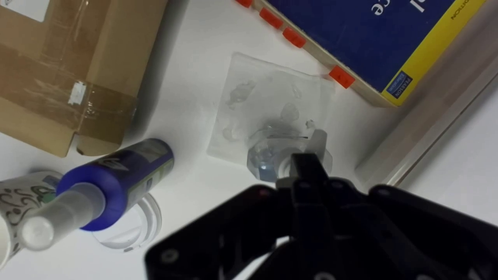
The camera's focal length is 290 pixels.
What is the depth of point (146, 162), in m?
0.258
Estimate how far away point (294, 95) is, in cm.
32.5
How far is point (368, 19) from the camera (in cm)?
28.2
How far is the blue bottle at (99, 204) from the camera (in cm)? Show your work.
Physical span ≈ 4.8 cm
Edge pixels: (83, 165), (109, 227)
Apparent span = √((109 − 83)² + (227 − 165)²) = 67 px
Depth = focal length × physical span / apparent span = 290 × 4.8 / 67 = 20.8 cm
